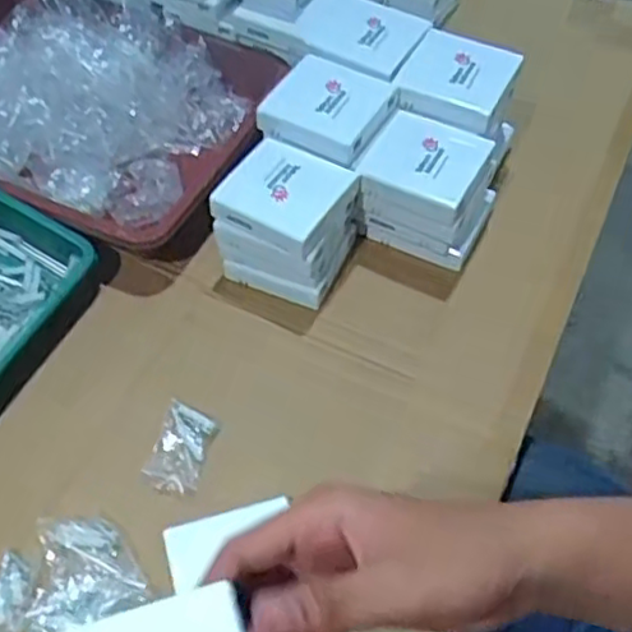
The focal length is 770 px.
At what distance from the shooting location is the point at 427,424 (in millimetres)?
572

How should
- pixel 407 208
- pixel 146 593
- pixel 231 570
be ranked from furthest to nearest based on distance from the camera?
pixel 407 208 > pixel 146 593 > pixel 231 570

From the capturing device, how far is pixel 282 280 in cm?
61.1

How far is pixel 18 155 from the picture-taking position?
63.6 centimetres

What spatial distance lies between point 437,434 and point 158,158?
34.9 centimetres

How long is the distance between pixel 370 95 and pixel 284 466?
298mm

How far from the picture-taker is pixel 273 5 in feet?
2.265

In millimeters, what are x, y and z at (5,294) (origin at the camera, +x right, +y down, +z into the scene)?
(-244, -17, 590)

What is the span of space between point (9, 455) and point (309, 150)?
317 millimetres

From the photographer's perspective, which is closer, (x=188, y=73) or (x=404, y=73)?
(x=404, y=73)

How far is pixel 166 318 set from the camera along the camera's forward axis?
0.599 metres

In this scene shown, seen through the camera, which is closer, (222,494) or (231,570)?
(231,570)

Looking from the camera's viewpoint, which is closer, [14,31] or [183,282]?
[183,282]

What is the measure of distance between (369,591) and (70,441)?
312mm

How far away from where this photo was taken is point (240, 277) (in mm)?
626

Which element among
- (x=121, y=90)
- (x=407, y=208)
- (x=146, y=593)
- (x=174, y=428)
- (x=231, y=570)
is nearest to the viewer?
(x=231, y=570)

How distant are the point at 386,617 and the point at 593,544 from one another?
10.5 cm

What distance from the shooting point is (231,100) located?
71.7 cm

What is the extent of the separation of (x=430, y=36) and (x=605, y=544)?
443mm

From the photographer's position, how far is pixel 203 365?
572mm

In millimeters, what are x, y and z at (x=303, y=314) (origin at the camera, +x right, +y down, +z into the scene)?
(-10, -1, 616)

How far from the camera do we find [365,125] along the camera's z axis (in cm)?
59.3

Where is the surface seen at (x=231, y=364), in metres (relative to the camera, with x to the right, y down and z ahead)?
(-0.063, 0.037, 0.576)
